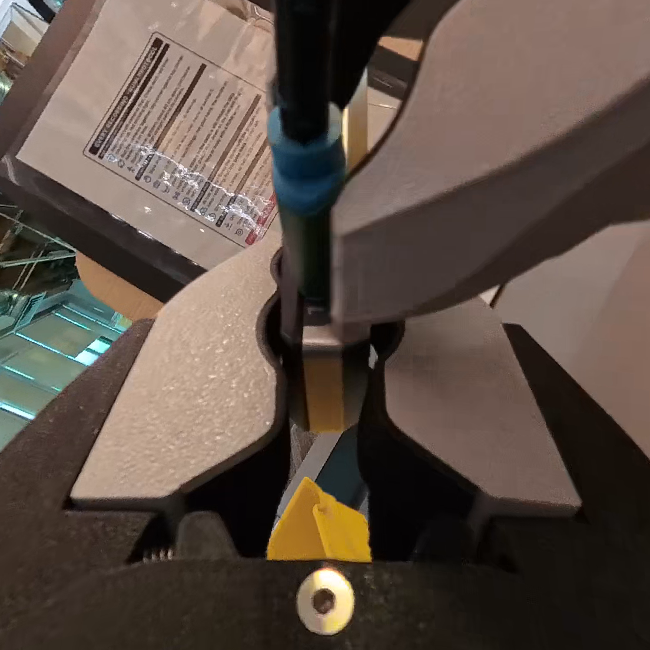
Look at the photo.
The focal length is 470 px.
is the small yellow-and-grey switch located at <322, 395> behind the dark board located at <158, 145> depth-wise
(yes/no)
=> no
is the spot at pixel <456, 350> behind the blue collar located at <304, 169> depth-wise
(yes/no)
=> yes
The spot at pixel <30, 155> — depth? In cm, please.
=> ~41.1 cm
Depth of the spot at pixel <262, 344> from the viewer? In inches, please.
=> ~3.5 in
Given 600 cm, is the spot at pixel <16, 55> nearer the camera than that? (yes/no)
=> yes
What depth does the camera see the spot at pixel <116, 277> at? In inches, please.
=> ~16.5 in
